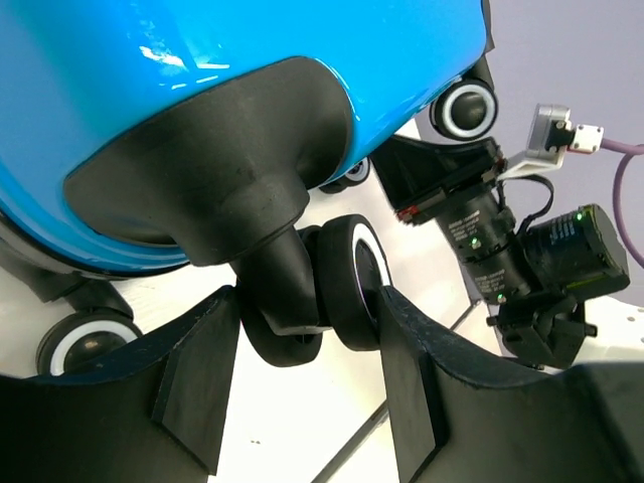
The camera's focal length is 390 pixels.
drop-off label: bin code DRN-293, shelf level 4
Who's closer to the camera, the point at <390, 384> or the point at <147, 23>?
point at <147, 23>
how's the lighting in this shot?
it's bright, with the pale surface looking washed out and shiny glare on the blue plastic.
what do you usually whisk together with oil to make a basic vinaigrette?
vinegar
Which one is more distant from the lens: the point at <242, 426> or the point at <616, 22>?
point at <616, 22>
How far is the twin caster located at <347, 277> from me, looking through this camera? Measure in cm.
13.2
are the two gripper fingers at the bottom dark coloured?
yes, they're dark
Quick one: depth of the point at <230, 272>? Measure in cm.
35.9
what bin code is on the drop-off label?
the bin code on the label is DRN-293.
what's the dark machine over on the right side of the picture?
a robot arm
